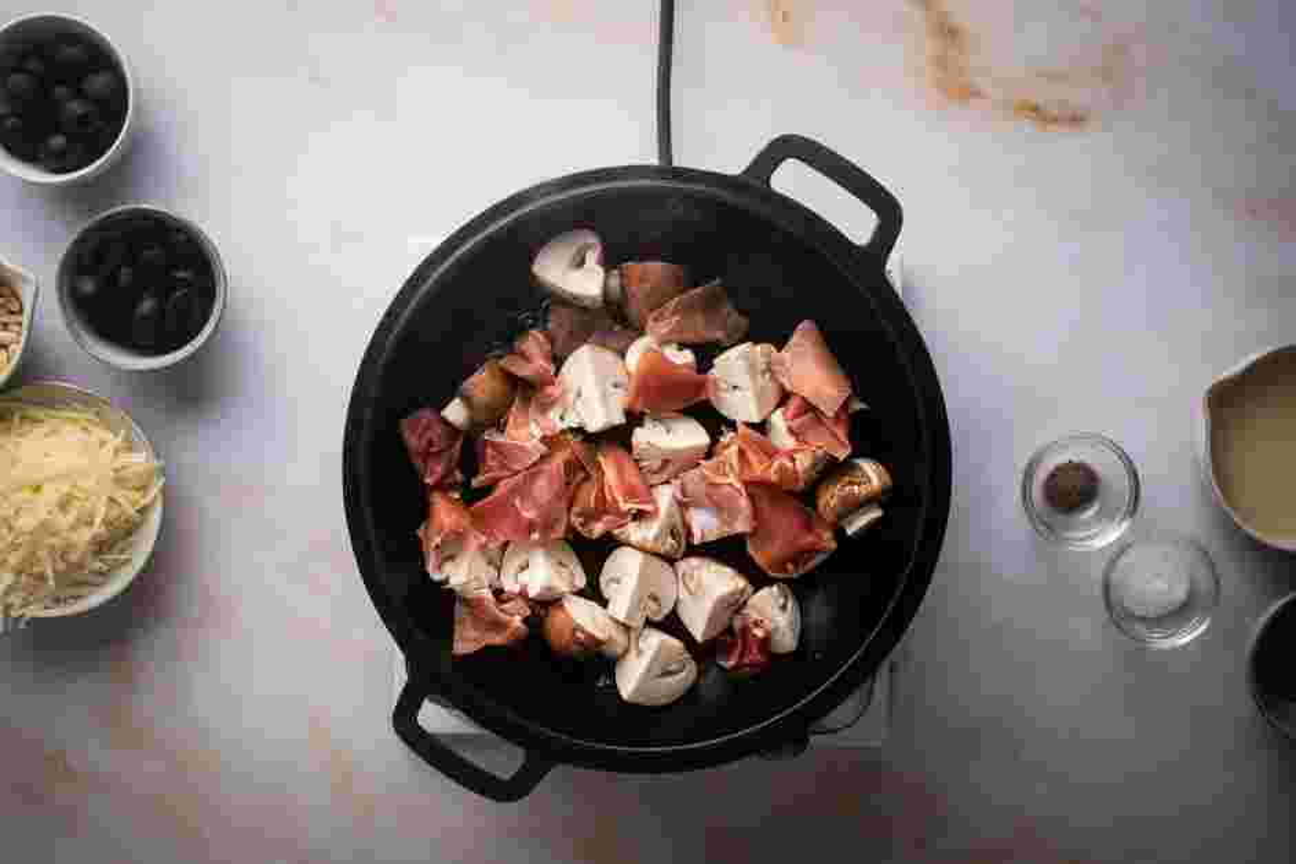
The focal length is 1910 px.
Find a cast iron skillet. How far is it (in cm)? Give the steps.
Pixel: (773, 296)
Opposite edges: (475, 787), (822, 148)
Apparent size = sqrt((822 - 475)^2 + (787 - 148)^2) = 727 px
True size: about 36.4 cm
Depth = focal length * true size / apparent size = 1910 * 36.4 / 727 = 95.6 cm
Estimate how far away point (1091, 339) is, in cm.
108.1
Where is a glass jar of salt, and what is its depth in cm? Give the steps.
Pixel: (1161, 590)
Opposite edges: (1103, 580), (1218, 600)
Apparent size = sqrt((1218 - 1103)^2 + (600 - 580)^2) = 117 px
True size: about 6.5 cm
Depth = focal length * true size / apparent size = 1910 * 6.5 / 117 = 106.1 cm
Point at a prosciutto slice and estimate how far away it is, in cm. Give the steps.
Pixel: (533, 498)
Opposite edges: (488, 538), (586, 445)
Apparent size = sqrt((586 - 488)^2 + (538 - 445)^2) = 135 px
True size: about 6.9 cm
Depth = focal length * true size / apparent size = 1910 * 6.9 / 135 = 97.6 cm
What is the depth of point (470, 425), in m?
1.000
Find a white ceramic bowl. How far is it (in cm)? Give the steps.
Pixel: (121, 350)
Opposite edges: (68, 324), (223, 262)
Apparent size = sqrt((223 - 68)^2 + (324 - 262)^2) = 167 px
True size: about 8.8 cm
Depth = focal length * true size / apparent size = 1910 * 8.8 / 167 = 100.6 cm
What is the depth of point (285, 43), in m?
1.073
